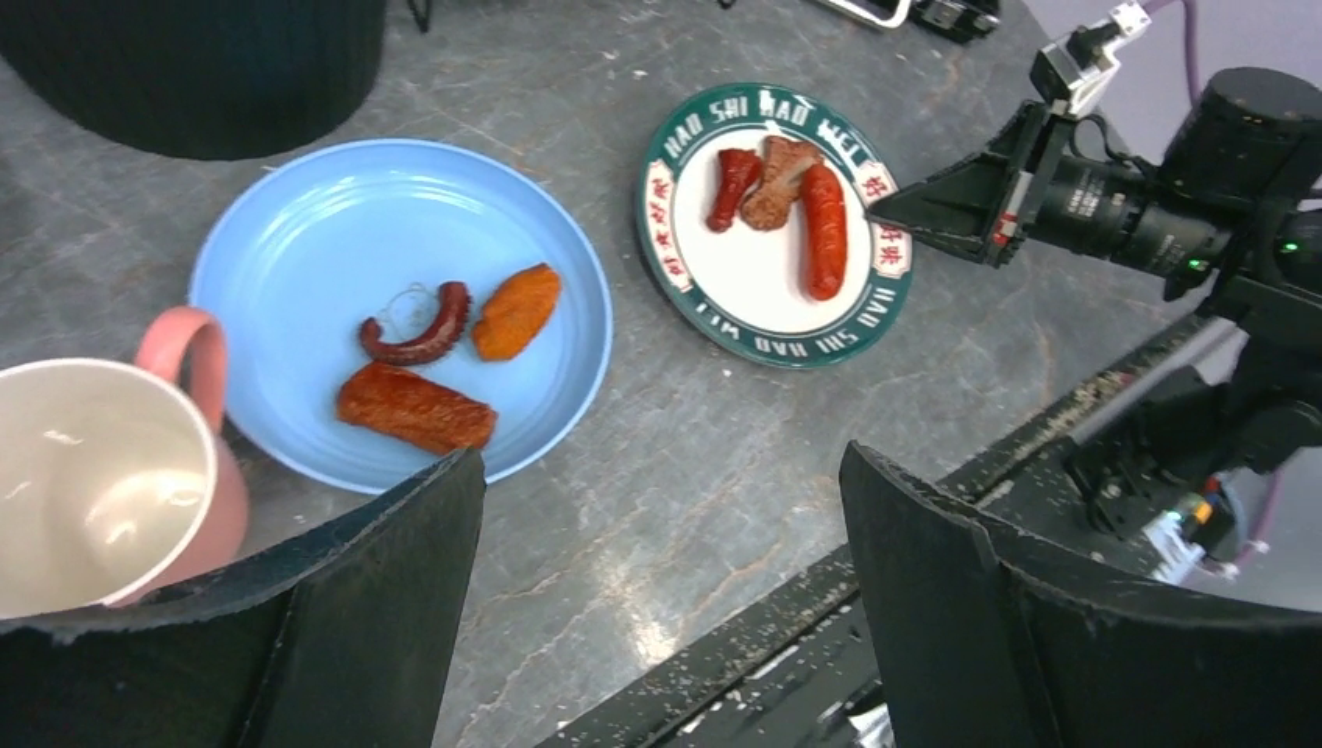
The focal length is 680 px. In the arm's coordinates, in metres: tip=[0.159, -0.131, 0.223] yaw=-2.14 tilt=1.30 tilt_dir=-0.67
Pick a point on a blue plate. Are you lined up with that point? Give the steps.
Blue plate: at (378, 218)
Spot straight below the gripper: (523, 574)
Gap right in the image ≈ -0.095 m
Gap up in the image ≈ 0.184 m
Image right, in the arm's axes = (cos(yaw), sin(yaw)) = (cos(-2.14), sin(-2.14)) = (-0.539, -0.842)
Image up, in the arm's axes = (-sin(yaw), cos(yaw)) = (0.842, -0.539)
Move = gap right × image right + gap up × image up = -0.095 × (-0.539, -0.842) + 0.184 × (0.842, -0.539) = (0.206, -0.019) m
New position = tip + move = (0.159, -0.131) + (0.206, -0.019) = (0.365, -0.150) m
Length of the move = √(0.206² + (-0.019)²) = 0.207 m
Lined up (within 0.02 m)? 0.207 ≥ 0.02, so no
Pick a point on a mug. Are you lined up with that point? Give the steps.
Mug: at (122, 479)
Spot straight below the gripper: (523, 574)
Gap right in the image ≈ -0.169 m
Gap up in the image ≈ 0.029 m
Image right, in the arm's axes = (cos(yaw), sin(yaw)) = (cos(-2.14), sin(-2.14)) = (-0.539, -0.842)
Image up, in the arm's axes = (-sin(yaw), cos(yaw)) = (0.842, -0.539)
Move = gap right × image right + gap up × image up = -0.169 × (-0.539, -0.842) + 0.029 × (0.842, -0.539) = (0.116, 0.127) m
New position = tip + move = (0.159, -0.131) + (0.116, 0.127) = (0.275, -0.004) m
Length of the move = √(0.116² + 0.127²) = 0.172 m
Lined up (within 0.02 m)? 0.172 ≥ 0.02, so no
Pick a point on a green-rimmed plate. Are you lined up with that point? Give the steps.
Green-rimmed plate: at (727, 273)
Spot straight below the gripper: (523, 574)
Gap right in the image ≈ 0.114 m
Gap up in the image ≈ 0.191 m
Image right, in the arm's axes = (cos(yaw), sin(yaw)) = (cos(-2.14), sin(-2.14)) = (-0.539, -0.842)
Image up, in the arm's axes = (-sin(yaw), cos(yaw)) = (0.842, -0.539)
Move = gap right × image right + gap up × image up = 0.114 × (-0.539, -0.842) + 0.191 × (0.842, -0.539) = (0.099, -0.199) m
New position = tip + move = (0.159, -0.131) + (0.099, -0.199) = (0.258, -0.330) m
Length of the move = √(0.099² + (-0.199)²) = 0.222 m
Lined up (within 0.02 m)? 0.222 ≥ 0.02, so no
